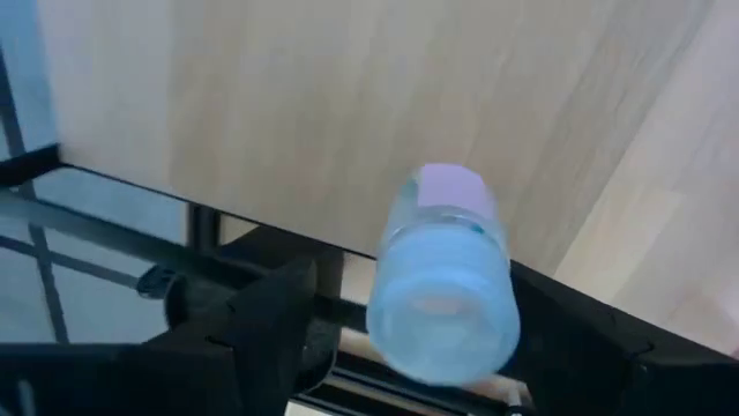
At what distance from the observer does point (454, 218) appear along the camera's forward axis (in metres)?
0.08

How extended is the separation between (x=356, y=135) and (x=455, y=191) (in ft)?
0.14

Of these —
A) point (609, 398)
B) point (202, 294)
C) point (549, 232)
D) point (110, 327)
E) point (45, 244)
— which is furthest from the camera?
point (110, 327)

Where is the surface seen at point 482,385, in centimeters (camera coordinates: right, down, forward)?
(10.8, 17.1, 36.7)

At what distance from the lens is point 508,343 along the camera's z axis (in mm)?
71

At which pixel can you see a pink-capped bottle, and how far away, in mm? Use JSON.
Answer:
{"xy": [445, 277], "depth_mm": 67}

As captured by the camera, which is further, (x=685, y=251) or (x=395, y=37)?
(x=685, y=251)

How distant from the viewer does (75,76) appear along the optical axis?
0.427ft

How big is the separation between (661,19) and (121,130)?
0.17m

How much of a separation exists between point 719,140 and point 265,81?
284 millimetres

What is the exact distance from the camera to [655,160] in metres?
0.25

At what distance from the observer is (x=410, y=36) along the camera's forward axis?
0.11 m

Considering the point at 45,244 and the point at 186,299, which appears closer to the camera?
the point at 186,299

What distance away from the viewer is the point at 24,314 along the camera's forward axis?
189.9 cm

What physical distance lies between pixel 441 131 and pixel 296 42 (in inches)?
2.06

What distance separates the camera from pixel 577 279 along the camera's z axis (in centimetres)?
29.8

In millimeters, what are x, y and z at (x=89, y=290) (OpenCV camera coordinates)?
(-1325, 369, 1730)

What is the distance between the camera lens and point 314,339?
253 millimetres
